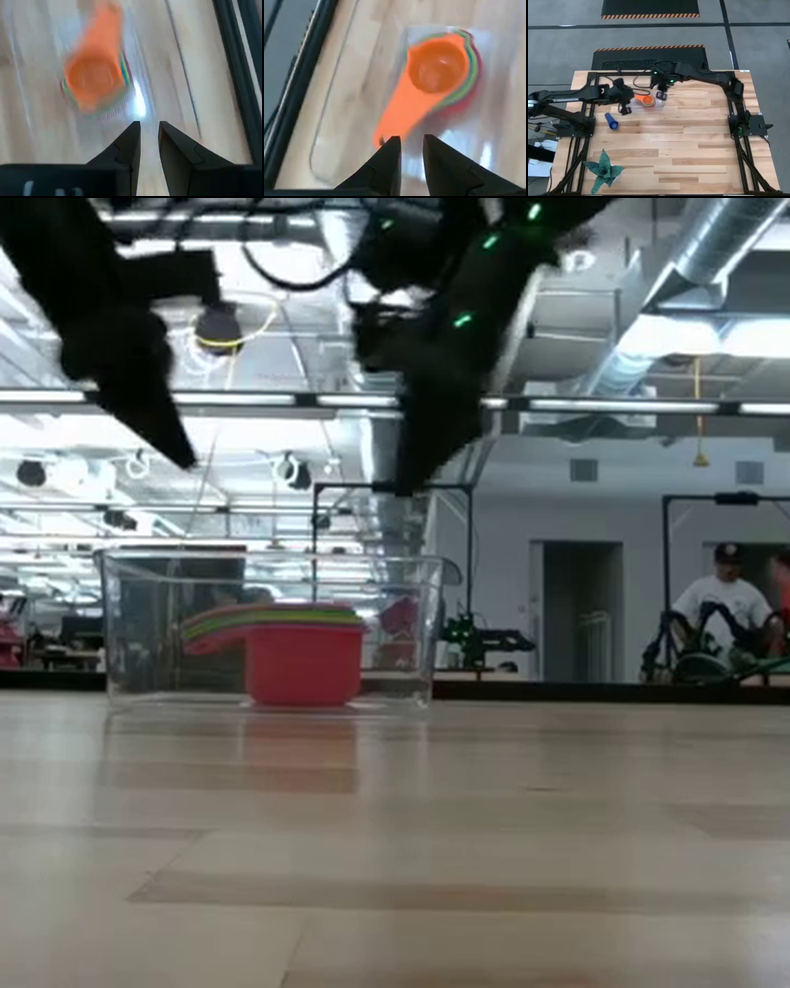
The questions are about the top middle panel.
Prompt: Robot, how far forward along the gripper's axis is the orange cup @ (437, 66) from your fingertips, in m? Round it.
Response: 0.13

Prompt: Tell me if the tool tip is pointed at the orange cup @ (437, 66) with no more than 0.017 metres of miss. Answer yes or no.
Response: No

